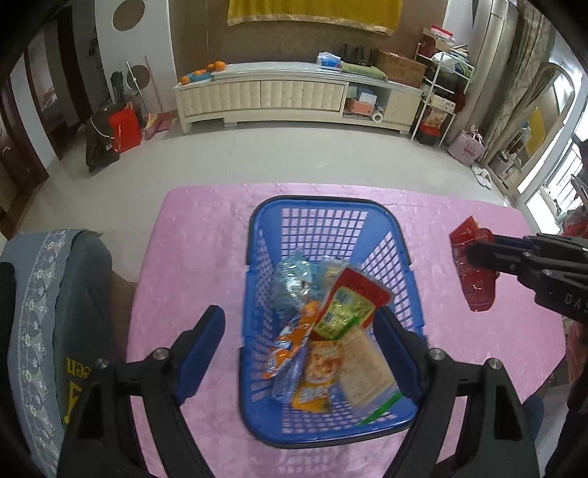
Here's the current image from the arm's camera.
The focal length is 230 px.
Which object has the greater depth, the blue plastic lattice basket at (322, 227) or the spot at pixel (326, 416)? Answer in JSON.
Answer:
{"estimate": "blue plastic lattice basket at (322, 227)"}
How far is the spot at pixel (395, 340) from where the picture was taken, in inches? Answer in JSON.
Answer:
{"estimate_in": 3.2}
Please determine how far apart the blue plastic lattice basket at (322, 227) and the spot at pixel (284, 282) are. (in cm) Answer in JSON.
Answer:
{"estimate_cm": 8.8}
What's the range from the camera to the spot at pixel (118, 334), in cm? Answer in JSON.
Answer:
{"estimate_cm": 43.2}
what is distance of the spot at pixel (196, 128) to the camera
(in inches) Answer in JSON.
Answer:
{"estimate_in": 52.2}
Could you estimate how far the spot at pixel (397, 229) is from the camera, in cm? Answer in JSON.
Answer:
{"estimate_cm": 24.9}
